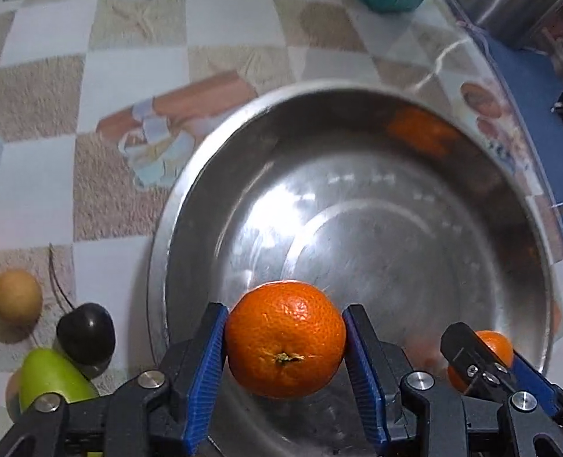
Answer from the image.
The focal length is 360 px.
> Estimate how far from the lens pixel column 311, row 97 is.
Its depth is about 17.5 centimeters.
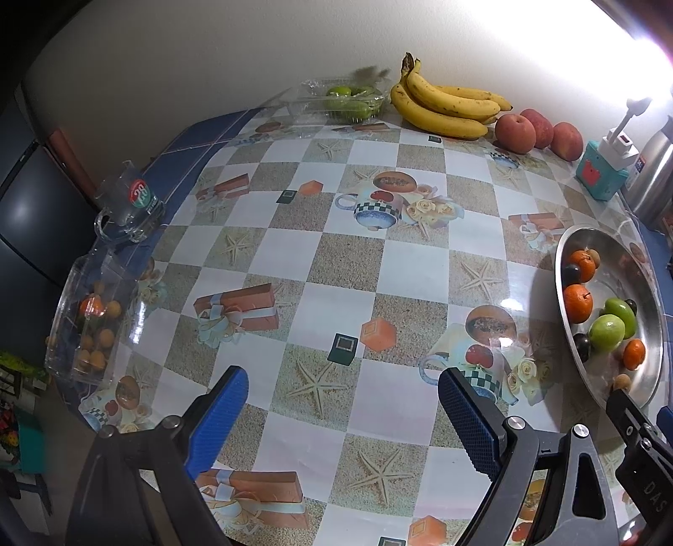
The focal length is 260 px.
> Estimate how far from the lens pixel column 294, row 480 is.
Its depth is about 16.5 centimeters.
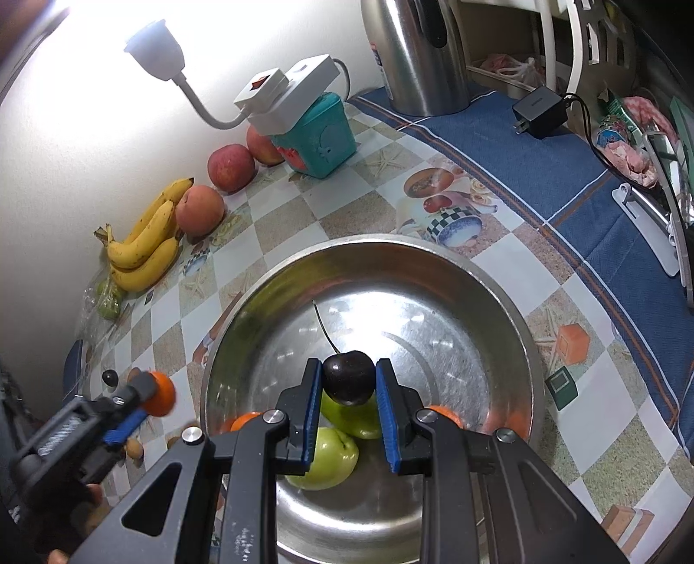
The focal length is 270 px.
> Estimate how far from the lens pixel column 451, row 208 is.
Its depth is about 21.3 centimeters.
